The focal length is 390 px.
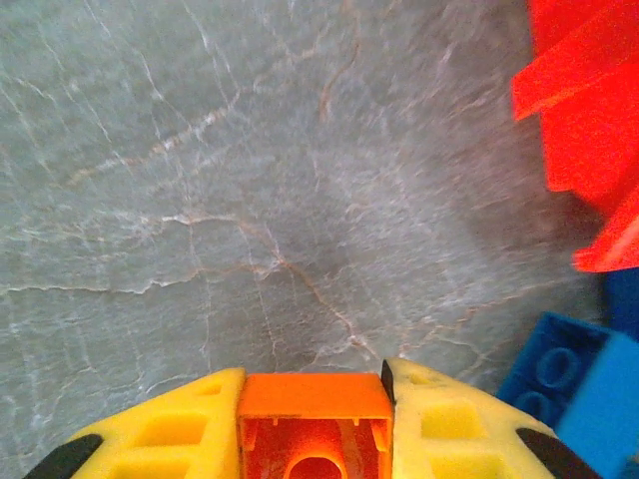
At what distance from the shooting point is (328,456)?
7.7cm

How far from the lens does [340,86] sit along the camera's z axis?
0.133 m

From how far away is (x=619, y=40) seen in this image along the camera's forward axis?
8.9 centimetres

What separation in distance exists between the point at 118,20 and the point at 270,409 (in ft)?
0.438

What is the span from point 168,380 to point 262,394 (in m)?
0.069

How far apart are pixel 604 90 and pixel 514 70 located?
0.039 m

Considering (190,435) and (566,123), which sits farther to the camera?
(566,123)

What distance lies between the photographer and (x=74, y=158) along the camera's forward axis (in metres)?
0.130

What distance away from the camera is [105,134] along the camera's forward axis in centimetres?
13.0

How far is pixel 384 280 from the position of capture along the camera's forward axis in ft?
0.437

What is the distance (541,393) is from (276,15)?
14.9 cm

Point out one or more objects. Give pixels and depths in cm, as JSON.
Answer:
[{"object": "orange brick", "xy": [315, 397], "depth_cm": 7.5}]

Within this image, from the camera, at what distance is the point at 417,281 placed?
0.438 ft

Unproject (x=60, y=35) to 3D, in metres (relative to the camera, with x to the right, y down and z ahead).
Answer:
(-0.085, -0.068, 0.130)

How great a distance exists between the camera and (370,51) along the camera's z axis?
0.133m

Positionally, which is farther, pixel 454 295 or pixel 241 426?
pixel 454 295

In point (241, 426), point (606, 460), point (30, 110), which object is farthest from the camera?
point (30, 110)

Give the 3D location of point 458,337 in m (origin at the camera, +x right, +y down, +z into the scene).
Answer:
(0.049, 0.033, 0.134)
